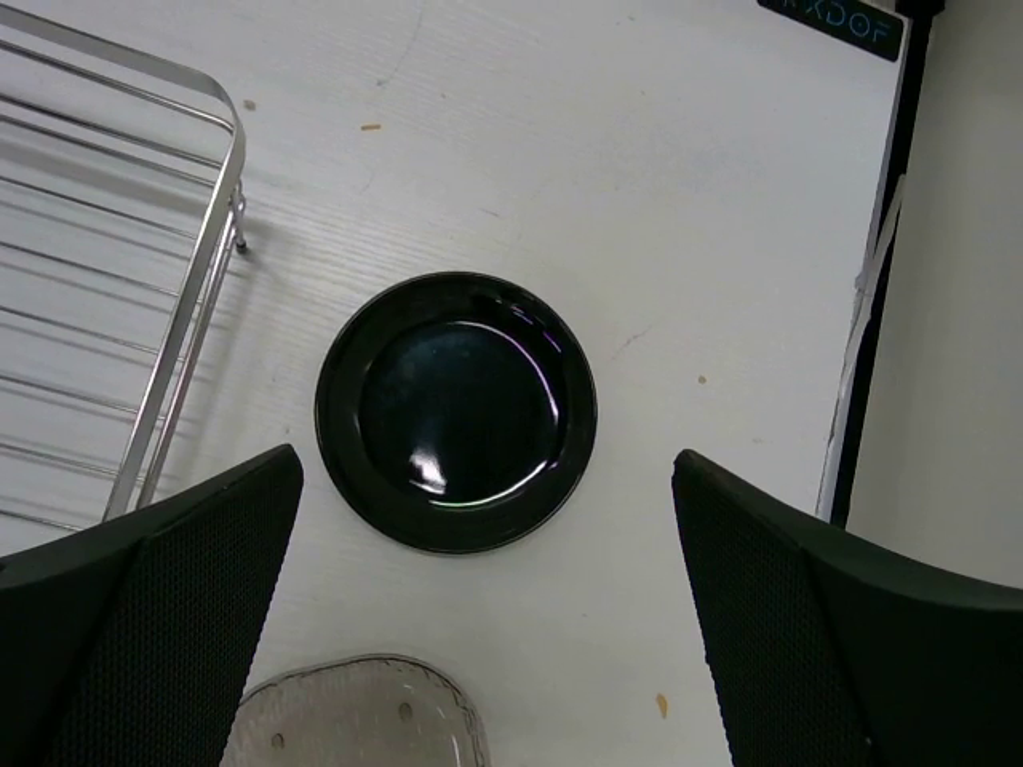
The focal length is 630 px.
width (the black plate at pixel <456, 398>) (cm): 15
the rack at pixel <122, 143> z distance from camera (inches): 13
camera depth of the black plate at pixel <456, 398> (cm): 35
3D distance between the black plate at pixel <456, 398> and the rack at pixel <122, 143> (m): 0.22
